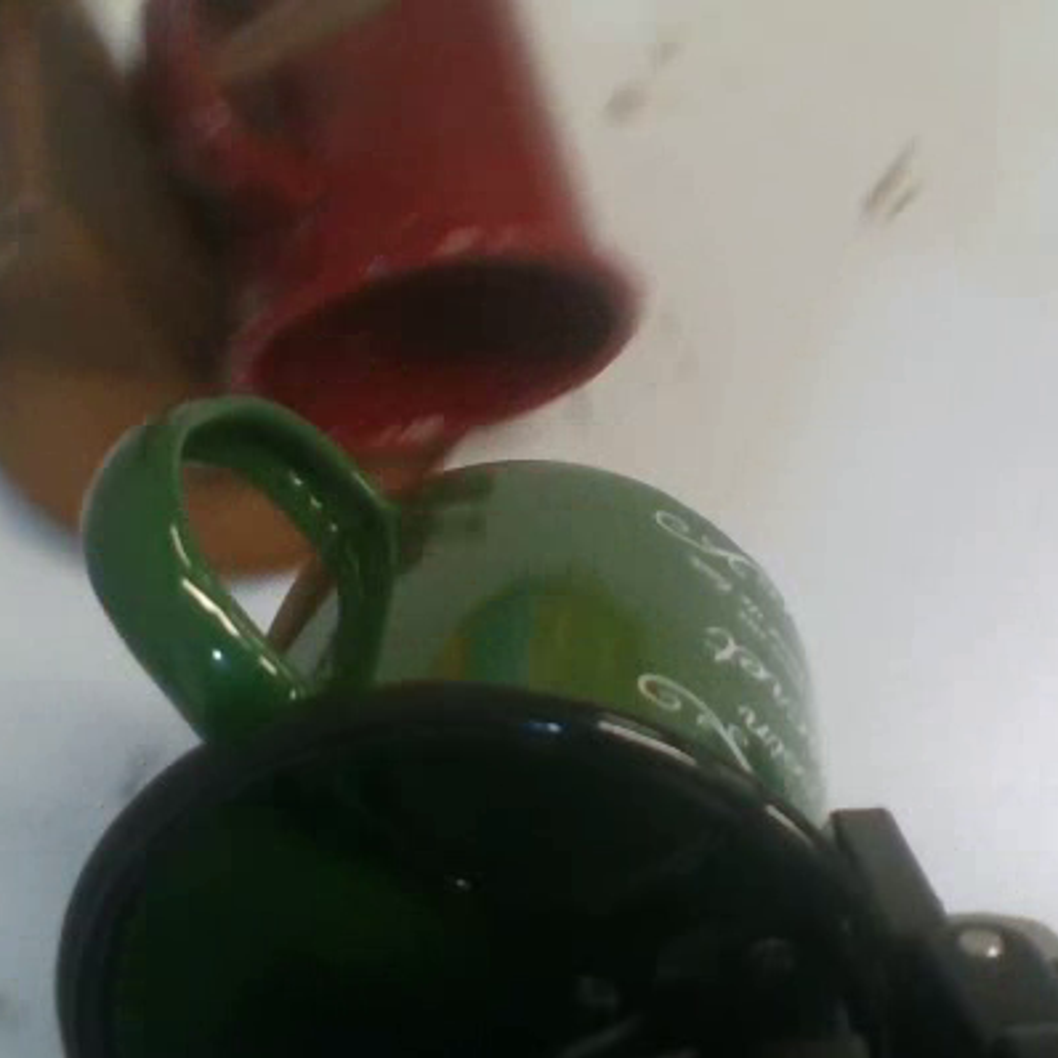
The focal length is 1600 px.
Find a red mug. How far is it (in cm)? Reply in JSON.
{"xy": [426, 293], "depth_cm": 40.6}
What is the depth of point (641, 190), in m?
0.47
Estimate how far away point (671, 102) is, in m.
0.47
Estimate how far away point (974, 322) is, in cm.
46.1
